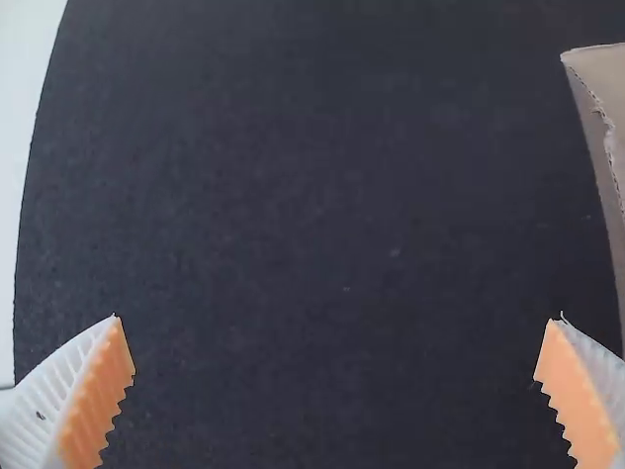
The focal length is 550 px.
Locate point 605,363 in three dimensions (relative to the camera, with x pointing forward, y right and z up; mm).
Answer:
(100, 63, -28)

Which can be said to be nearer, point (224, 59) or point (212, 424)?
point (212, 424)

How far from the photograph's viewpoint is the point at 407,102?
1.235 ft

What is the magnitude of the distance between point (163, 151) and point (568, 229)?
0.29 meters

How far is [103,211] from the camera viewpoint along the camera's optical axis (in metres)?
0.38

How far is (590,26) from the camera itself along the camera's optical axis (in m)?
0.39

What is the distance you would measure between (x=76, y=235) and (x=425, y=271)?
25.3cm

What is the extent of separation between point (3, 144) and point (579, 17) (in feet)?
1.82

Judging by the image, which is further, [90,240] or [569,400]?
[90,240]

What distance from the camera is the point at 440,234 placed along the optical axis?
0.33m

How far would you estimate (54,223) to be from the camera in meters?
0.39

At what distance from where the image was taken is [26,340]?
344 mm

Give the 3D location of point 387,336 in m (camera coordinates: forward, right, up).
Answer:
(0.303, 0.042, -0.058)

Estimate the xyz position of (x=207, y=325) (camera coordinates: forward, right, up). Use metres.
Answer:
(0.325, -0.065, -0.055)

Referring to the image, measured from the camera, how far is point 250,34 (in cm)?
44.0

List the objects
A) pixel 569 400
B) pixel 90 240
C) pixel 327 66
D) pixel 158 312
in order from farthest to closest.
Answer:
pixel 327 66
pixel 90 240
pixel 158 312
pixel 569 400

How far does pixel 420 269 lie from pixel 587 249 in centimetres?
10.9

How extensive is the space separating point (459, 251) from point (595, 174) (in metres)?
0.12

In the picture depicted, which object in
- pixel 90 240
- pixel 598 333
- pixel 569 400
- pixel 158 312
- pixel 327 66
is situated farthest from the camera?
pixel 327 66

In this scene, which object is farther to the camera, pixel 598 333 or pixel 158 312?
pixel 158 312

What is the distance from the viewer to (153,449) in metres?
0.29

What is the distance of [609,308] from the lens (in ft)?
0.93

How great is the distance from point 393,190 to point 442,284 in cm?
7.1
